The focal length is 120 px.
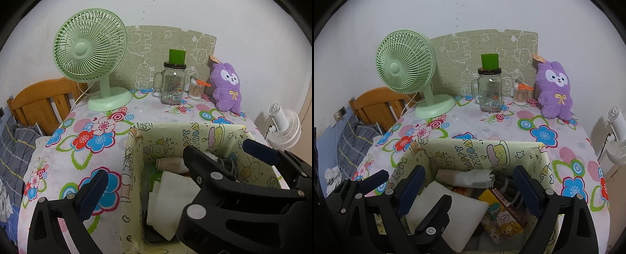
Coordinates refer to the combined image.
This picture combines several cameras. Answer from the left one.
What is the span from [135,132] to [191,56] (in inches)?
17.23

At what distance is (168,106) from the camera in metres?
0.390

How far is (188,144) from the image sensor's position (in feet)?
0.584

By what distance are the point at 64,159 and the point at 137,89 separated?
0.388 metres

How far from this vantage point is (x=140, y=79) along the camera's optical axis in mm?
467

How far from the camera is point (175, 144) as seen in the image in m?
0.175

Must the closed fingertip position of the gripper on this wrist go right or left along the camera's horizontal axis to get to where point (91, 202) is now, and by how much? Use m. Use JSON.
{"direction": "left", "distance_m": 0.049}

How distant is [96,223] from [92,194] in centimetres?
11.8

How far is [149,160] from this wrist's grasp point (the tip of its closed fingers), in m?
0.068

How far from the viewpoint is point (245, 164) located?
160 mm

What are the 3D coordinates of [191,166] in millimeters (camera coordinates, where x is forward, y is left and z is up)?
(79, -24, -20)

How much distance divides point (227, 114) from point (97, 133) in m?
0.430

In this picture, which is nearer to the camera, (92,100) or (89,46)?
(89,46)

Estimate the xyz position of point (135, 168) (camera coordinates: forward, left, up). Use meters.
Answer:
(0.127, 0.024, -0.034)

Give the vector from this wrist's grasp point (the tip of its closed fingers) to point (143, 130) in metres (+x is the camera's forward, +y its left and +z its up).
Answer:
(0.025, 0.018, 0.043)

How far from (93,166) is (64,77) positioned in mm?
471

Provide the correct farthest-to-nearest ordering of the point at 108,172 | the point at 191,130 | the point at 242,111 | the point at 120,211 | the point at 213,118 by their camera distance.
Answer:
the point at 242,111, the point at 213,118, the point at 108,172, the point at 191,130, the point at 120,211

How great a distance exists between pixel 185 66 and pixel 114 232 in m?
0.434

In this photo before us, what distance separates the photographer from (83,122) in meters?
0.308

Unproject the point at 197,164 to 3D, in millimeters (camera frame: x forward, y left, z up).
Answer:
(80, -29, -20)

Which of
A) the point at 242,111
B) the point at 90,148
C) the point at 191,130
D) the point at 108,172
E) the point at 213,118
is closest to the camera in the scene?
the point at 191,130

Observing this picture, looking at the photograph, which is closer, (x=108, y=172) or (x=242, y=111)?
(x=108, y=172)

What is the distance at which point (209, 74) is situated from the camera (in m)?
0.441

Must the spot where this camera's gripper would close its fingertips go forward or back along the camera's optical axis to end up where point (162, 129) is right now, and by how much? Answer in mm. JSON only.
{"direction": "forward", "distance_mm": 27}

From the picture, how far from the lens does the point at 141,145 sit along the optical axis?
0.552 feet

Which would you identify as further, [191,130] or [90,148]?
[90,148]

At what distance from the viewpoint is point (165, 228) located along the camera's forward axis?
0.294ft
